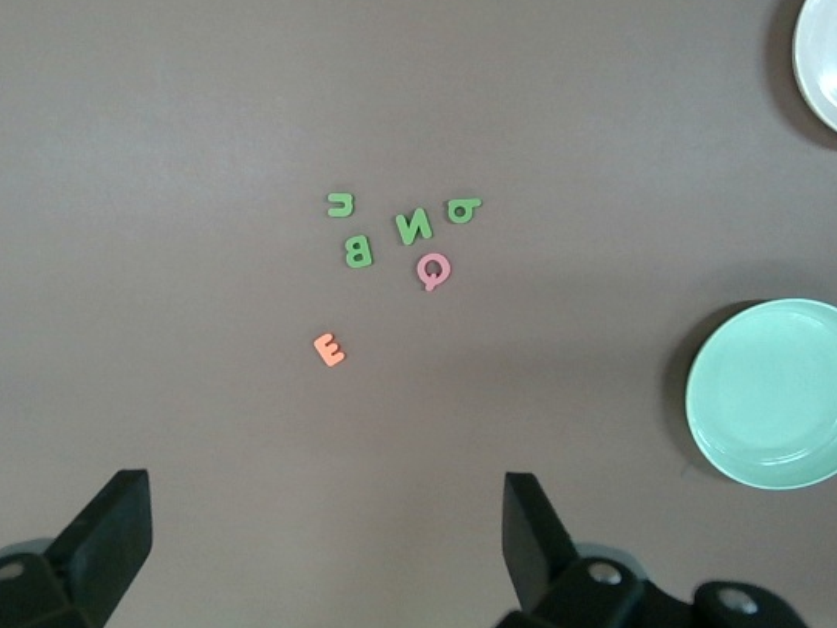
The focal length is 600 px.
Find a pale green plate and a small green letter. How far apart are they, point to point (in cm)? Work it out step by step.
Pale green plate: pixel (769, 390), depth ~ 62.0 cm
Small green letter: pixel (460, 208), depth ~ 60.8 cm
Gap across the image ~ 37.6 cm
Depth gap = 62.0 - 60.8 = 1.2 cm
Straight-line distance = sqrt(gap across the image**2 + depth gap**2) = sqrt(37.6**2 + 1.2**2) = 37.6 cm
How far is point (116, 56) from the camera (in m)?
0.603
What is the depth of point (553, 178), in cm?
60.6
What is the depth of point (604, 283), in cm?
61.7
